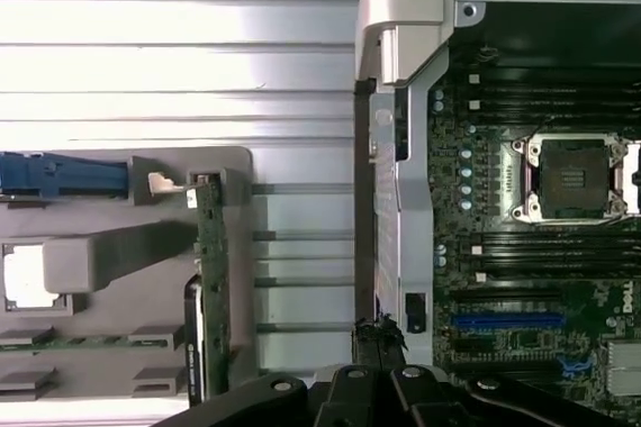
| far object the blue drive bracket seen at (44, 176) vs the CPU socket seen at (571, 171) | the CPU socket |
